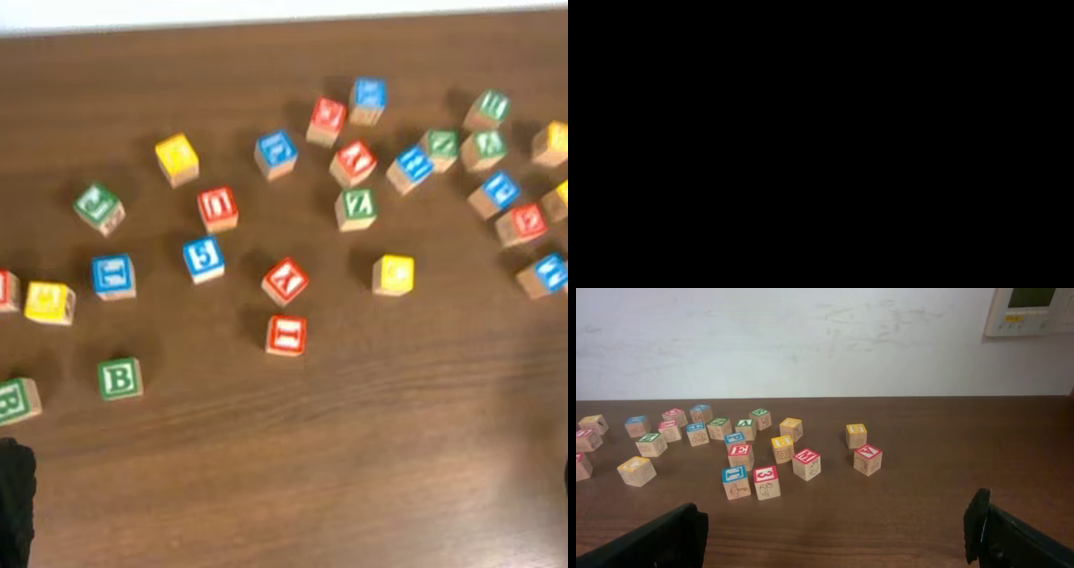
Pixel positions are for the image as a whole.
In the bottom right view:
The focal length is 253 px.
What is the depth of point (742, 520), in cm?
30.4
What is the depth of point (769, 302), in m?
0.524
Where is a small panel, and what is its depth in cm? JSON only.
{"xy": [1026, 311], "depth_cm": 51.3}
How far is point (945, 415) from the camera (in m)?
0.530
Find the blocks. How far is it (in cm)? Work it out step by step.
Location: (767, 482)
Edges: (763, 467), (769, 499)
Size in pixels = √((769 - 763)² + (499 - 467)²) = 33 px
Actual size ≈ 4.1 cm
Distance = focal length × actual size / size in pixels = 253 × 4.1 / 33 = 31.4 cm
